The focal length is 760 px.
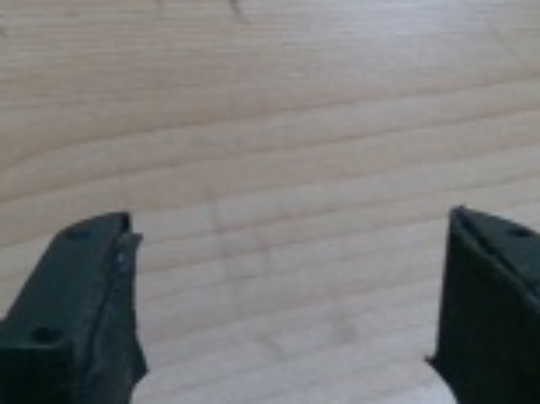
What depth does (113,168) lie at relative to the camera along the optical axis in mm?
174

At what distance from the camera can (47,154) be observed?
0.567ft

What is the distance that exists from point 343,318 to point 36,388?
10.2 centimetres

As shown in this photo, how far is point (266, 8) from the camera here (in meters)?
0.213

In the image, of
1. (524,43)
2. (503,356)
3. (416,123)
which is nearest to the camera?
(503,356)

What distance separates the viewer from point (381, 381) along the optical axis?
0.517 feet

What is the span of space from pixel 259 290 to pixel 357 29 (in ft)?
0.290

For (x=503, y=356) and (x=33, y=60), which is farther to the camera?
(x=33, y=60)

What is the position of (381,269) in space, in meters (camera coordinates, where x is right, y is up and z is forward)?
(0.025, -0.015, 0.173)

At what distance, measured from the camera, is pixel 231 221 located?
0.172 meters

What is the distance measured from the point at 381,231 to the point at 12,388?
0.394 ft

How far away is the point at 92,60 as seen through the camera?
0.628 ft

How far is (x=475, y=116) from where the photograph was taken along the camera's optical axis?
205 mm

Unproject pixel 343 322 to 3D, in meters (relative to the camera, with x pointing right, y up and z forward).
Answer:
(0.015, -0.026, 0.163)

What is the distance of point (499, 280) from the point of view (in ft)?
0.287

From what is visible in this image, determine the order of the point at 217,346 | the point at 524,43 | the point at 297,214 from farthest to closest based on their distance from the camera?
1. the point at 524,43
2. the point at 297,214
3. the point at 217,346

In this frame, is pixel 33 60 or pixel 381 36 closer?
pixel 33 60

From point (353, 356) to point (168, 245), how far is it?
0.046 metres

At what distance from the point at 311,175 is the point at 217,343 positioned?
50 mm

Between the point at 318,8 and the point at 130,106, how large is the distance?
0.065 meters

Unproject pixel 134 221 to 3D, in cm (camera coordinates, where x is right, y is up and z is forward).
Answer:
(-3.1, -0.4, 16.7)

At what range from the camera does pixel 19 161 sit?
17.0 cm

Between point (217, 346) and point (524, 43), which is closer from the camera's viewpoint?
point (217, 346)
